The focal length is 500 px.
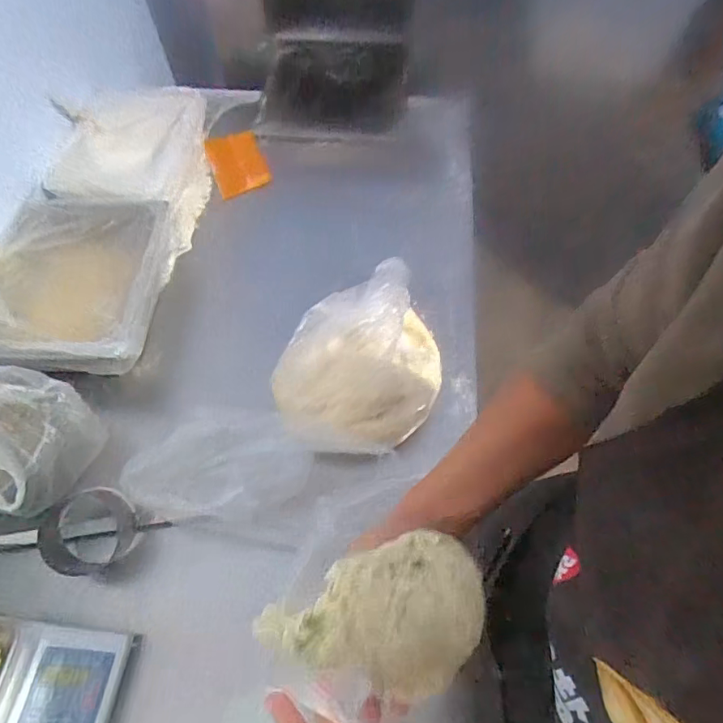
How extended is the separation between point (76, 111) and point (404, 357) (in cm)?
84.2

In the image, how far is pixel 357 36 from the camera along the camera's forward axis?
1.455m

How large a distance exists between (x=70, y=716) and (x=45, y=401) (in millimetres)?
372

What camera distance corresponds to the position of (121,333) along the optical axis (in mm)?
777

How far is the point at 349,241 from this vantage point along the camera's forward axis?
130.6cm

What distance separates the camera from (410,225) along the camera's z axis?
1.243 meters

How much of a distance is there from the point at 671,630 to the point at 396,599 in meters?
0.176

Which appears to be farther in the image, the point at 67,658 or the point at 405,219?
the point at 405,219

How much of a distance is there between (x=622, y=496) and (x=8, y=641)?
0.648m

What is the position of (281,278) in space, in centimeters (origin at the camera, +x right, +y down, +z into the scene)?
(-20.0, -20.8, 126.1)

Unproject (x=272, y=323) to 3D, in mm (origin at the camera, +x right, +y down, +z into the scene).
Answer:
(-232, -98, 1313)

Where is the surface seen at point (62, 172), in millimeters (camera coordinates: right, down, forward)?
(-617, -391, 1040)

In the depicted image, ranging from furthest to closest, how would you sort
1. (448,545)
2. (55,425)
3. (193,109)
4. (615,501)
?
(193,109) > (55,425) > (448,545) > (615,501)

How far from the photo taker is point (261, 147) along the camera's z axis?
1134 mm

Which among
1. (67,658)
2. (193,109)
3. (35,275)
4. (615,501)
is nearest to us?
(615,501)

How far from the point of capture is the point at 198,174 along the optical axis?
1086 millimetres

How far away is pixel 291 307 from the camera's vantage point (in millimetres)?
1322

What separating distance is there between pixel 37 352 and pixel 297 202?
25.21 inches

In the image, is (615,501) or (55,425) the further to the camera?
(55,425)

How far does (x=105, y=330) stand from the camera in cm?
77.4

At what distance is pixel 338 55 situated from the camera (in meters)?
1.432

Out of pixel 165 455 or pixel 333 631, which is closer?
pixel 333 631

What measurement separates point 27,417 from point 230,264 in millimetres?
569
